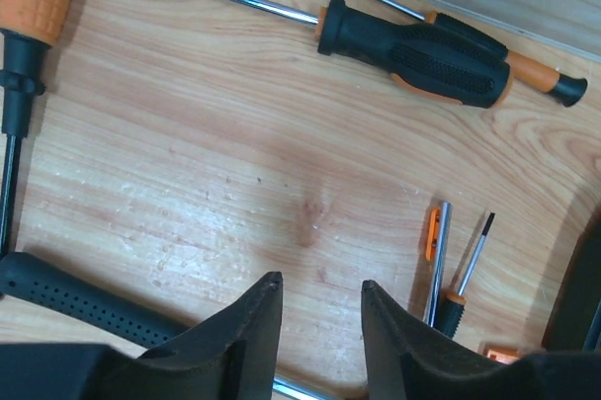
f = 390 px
In a horizontally flipped copy of this photo, which side would the big screwdriver at (32, 22) be on compared with the black-and-orange screwdriver at (453, 304), left or right? right
For a viewer looking at a mirror reflection of this photo, which item sits on the left-hand side, the black-and-orange screwdriver at (453, 304) or the hammer at (32, 280)? the black-and-orange screwdriver
If this photo were cropped to just its right half, would most of the big screwdriver at (32, 22) survive the crop? no
